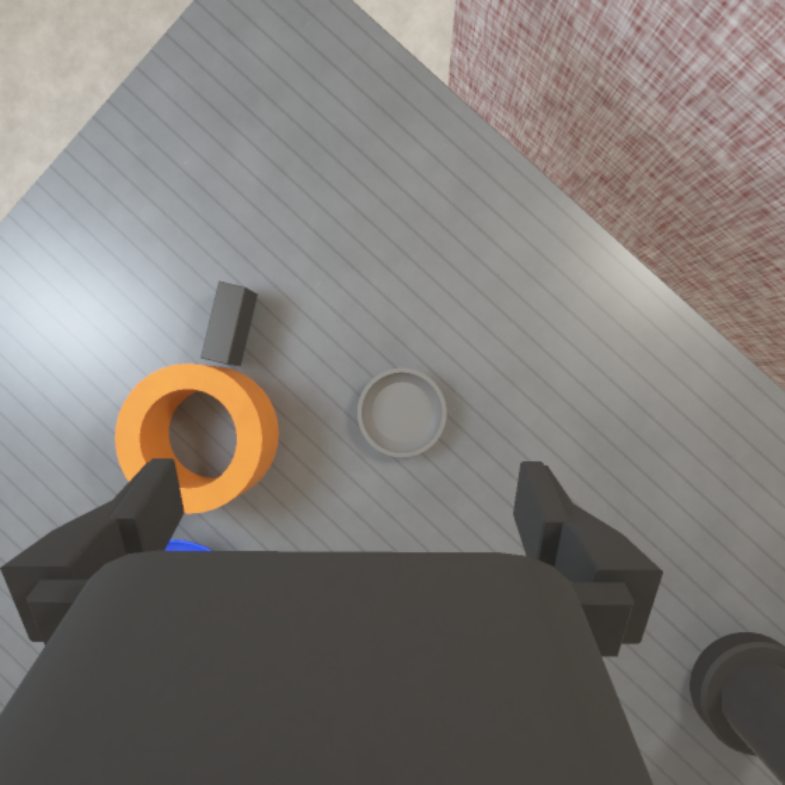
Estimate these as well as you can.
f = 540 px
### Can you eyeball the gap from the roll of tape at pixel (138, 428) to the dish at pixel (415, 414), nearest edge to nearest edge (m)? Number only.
0.069

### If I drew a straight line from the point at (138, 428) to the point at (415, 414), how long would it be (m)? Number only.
0.217

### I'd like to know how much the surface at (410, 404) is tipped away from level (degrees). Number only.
0

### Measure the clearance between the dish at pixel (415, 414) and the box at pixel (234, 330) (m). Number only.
0.106

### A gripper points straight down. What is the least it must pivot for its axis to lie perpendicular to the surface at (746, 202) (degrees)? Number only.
90

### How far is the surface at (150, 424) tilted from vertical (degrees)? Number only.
0

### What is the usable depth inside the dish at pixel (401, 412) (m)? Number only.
0.010

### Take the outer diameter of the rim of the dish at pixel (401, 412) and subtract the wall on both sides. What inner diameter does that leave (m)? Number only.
0.066

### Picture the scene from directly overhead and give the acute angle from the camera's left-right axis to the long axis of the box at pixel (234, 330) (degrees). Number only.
76

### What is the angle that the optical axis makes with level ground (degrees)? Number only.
87

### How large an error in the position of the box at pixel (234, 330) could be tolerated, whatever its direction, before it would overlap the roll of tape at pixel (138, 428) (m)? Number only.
0.004

